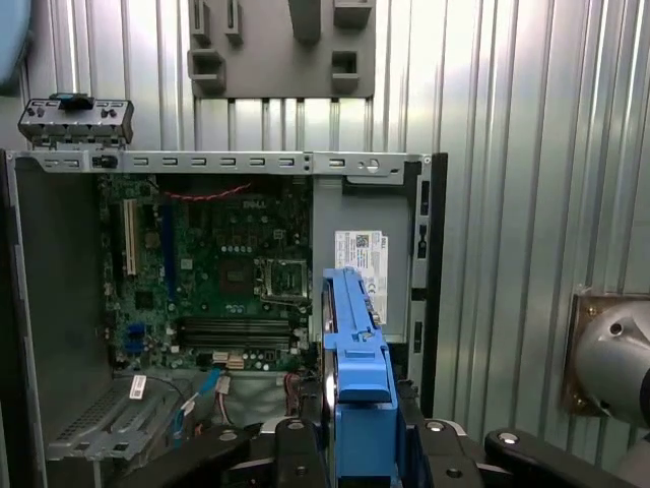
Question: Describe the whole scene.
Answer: An open computer case with a green circuit board inside stands in front of a ribbed metal wall. In the foreground, a black gripper holds a bright blue plastic part. A grey panel hangs on the wall above, and a rounded metallic object is at the right edge.

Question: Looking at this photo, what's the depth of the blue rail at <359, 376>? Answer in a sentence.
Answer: From the viewpoint of this photo, the blue rail at <359, 376> is 13.5 centimetres away.

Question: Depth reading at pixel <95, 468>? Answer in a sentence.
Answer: Pixel <95, 468> appears at a camera distance of 35.6 centimetres.

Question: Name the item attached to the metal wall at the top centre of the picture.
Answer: A grey panel with raised blocks

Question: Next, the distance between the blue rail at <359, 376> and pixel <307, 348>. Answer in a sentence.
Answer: Measured in 3D, the distance from the blue rail at <359, 376> to pixel <307, 348> is 35.0 centimetres.

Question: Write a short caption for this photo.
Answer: Gripper holding a blue part before an open computer

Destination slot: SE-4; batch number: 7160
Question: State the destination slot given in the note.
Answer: SE-4

